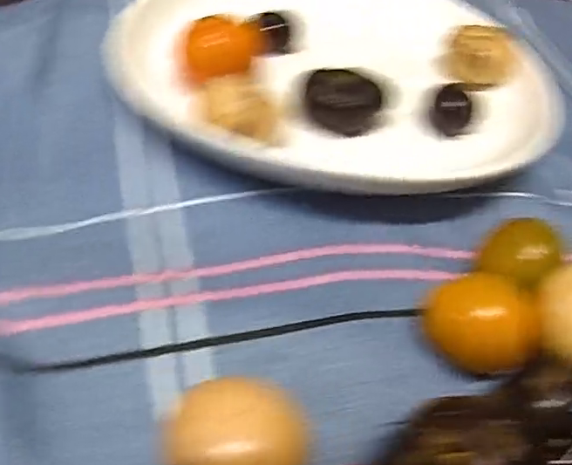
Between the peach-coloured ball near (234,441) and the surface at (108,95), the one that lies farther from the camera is the surface at (108,95).
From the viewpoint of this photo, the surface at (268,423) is 0.151 m away.
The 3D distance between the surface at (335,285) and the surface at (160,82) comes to 0.150 m.
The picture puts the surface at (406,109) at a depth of 0.299 m.
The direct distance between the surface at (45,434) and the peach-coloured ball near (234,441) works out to 0.071 m.
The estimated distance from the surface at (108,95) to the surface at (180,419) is 0.205 m.
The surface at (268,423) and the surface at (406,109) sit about 0.210 m from each other.
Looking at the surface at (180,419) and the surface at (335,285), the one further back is the surface at (335,285).
